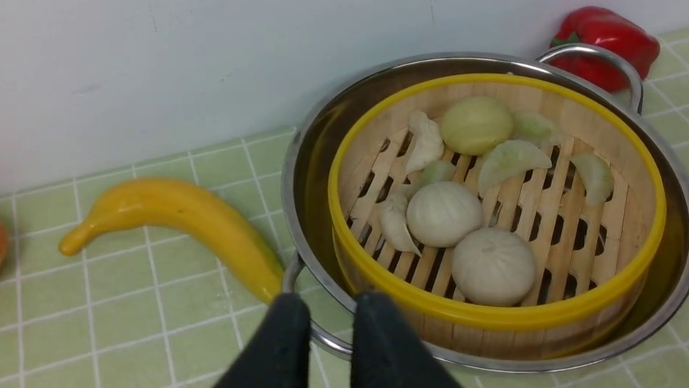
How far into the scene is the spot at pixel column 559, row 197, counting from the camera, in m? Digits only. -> 0.492
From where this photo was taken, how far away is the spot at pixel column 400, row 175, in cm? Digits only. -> 50.0
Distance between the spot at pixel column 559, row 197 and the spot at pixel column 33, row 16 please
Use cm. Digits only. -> 38.9
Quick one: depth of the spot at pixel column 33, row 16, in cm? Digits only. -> 44.2
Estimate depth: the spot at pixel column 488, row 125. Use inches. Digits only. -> 19.9
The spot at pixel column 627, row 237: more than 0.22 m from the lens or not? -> Yes
